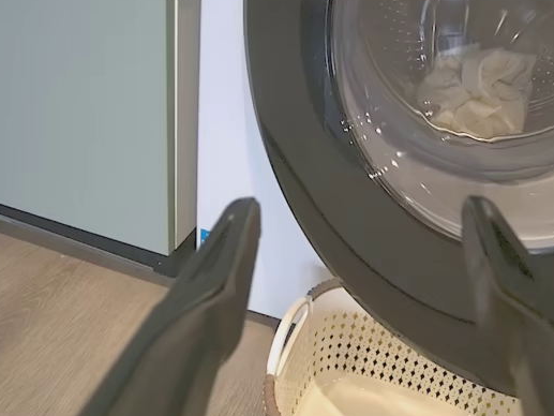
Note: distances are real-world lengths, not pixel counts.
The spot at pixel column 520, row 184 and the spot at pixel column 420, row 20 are 192 mm apart.
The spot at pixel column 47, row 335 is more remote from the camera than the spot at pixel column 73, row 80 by 124 mm.
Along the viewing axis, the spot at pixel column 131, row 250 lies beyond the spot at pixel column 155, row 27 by 252 mm.
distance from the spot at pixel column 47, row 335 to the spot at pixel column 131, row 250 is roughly 148 mm
